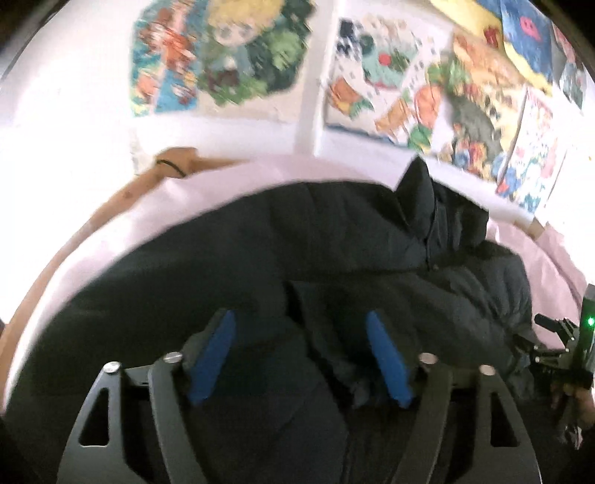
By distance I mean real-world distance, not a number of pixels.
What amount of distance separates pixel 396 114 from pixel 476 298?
0.41 m

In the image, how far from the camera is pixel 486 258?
1.057 feet

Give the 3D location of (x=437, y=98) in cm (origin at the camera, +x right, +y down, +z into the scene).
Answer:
(32.1, -34.8, 35.8)

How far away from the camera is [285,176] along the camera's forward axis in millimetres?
345

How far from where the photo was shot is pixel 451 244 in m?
0.33

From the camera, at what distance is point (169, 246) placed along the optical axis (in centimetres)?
16.8

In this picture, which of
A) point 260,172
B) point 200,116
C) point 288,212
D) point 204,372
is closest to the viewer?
point 204,372

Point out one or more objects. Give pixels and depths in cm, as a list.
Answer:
- black puffer jacket [335,261]: 24.1 cm

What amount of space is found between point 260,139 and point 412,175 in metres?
0.36

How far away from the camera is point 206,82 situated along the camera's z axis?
1.288 ft

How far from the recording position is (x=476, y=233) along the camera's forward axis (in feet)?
1.08

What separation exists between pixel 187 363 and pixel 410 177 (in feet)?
1.11

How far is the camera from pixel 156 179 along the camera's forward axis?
0.42 metres

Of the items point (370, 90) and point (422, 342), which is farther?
point (370, 90)

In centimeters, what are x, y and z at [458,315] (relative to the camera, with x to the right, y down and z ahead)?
(20.8, 8.4, 23.2)

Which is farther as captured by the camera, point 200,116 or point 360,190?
point 200,116

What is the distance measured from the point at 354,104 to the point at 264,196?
32.9cm

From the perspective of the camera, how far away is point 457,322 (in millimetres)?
225
